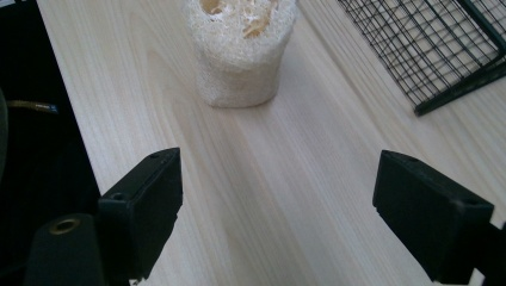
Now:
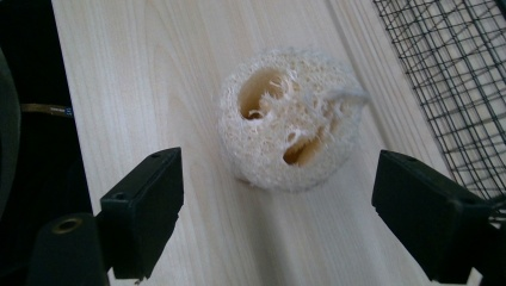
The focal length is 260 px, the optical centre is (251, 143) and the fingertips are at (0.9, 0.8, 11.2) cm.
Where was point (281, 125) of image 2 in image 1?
[237, 14]
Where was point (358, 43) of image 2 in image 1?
out of view
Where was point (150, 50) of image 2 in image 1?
[126, 17]
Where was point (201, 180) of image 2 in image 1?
[183, 114]
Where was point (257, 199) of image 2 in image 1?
[235, 121]
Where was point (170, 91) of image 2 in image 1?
[146, 47]
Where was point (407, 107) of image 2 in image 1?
[353, 39]
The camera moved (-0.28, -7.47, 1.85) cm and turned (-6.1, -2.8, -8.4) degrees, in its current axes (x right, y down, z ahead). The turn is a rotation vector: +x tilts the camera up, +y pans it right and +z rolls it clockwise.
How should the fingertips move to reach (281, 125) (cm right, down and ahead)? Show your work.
Match in image 1: (237, 14)
Lens distortion: small
Corrected for the turn = (237, 14) rotated by (6.1, 2.8, 8.4) degrees = (271, -22)
Disparity in y = -22 − 125 = -147 px
Pixels from centre = -22 − 143 = -165 px
Depth = (focal length × move down − pixels from centre × move ahead) ÷ disparity = (260 × (-7.47) − (-165) × 1.85) ÷ (-147) = (-1942.2 − (-305.25)) ÷ (-147) = -1636.95 ÷ (-147) = 11.1 cm
Right of the camera = (x − centre x) × depth ÷ focal length = (281 − 251) × 11.1 ÷ 260 = 1.3 cm
Down from the camera = (y − centre y) × depth ÷ focal length = (125 − 143) × 11.1 ÷ 260 = -0.8 cm
From the fingertips = (right, down, depth) − fingertips = (1.3, -0.8, 11.1) − (0.9, 0.8, 11.2) = (0.4, -1.6, -0.1) cm
Between the fingers? maybe
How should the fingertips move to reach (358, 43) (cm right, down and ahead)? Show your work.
Match in image 1: out of view, so can't triangulate
Depth by eye ≈ 20.3 cm
Right of the camera = (x − centre x) × depth ÷ focal length = (358 − 251) × 20.3 ÷ 260 = 8.4 cm
Down from the camera = (y − centre y) × depth ÷ focal length = (43 − 143) × 20.3 ÷ 260 = -7.8 cm
From the fingertips = (right, down, depth) − fingertips = (8.4, -7.8, 20.3) − (0.9, 0.8, 11.2) = (7.5, -8.6, 9.1) cm
Between the fingers? no
